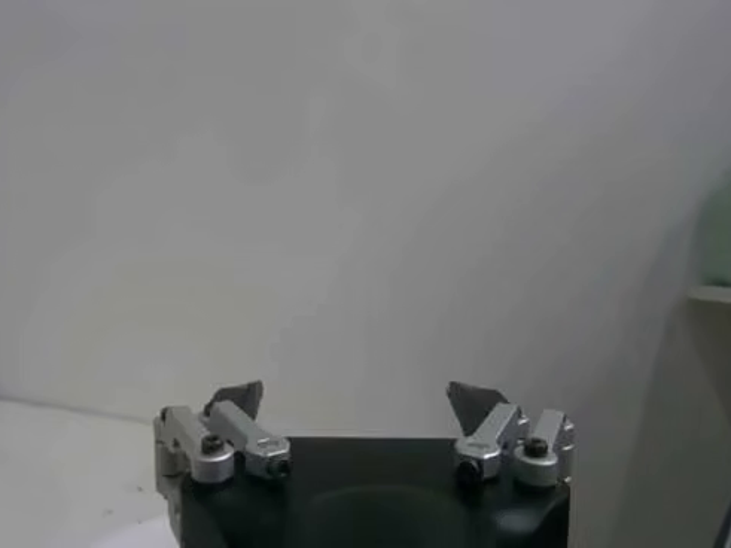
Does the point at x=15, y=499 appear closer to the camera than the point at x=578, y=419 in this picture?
Yes.
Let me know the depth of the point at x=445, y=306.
60.4cm, roughly.
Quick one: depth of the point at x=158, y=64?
The depth is 58.0cm.
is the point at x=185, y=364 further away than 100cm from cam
No.
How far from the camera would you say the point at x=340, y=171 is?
The camera is 59.2cm from the point at x=340, y=171.
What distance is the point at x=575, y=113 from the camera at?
I'd say 59.5cm.
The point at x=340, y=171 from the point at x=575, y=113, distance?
Around 28.8cm.
